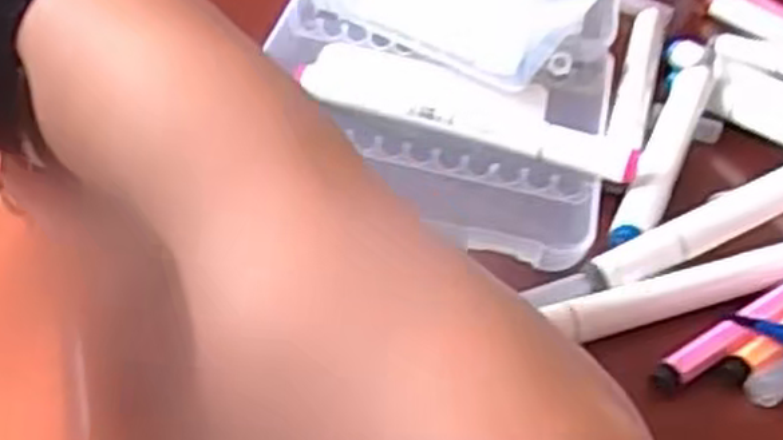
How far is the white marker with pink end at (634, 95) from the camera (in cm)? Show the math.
Opposite edges: (652, 5), (615, 183)
Real span across the view ≈ 8.3 cm
Span in the image = sqrt((652 - 615)^2 + (183 - 5)^2) = 182 px
Focal length ≈ 980 px
Distance = focal length * real span / span in the image = 980 * 8.3 / 182 = 44.7 cm
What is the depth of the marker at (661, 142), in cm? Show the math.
Opposite edges: (704, 62), (628, 240)
Real span across the view ≈ 7.9 cm
Span in the image = sqrt((704 - 628)^2 + (240 - 62)^2) = 194 px
Distance = focal length * real span / span in the image = 980 * 7.9 / 194 = 39.9 cm
